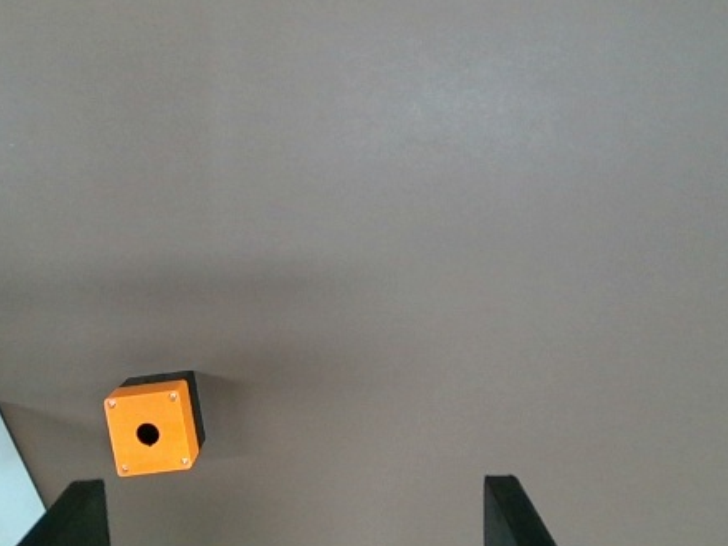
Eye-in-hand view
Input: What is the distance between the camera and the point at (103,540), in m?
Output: Approximately 0.149 m
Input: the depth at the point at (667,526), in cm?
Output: Approximately 68.6 cm
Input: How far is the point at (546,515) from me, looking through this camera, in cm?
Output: Approximately 68.1 cm
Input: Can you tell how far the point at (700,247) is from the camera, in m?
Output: Approximately 0.637 m
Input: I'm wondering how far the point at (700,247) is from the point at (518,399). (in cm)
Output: Approximately 23.3 cm
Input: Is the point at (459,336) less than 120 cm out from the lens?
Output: Yes
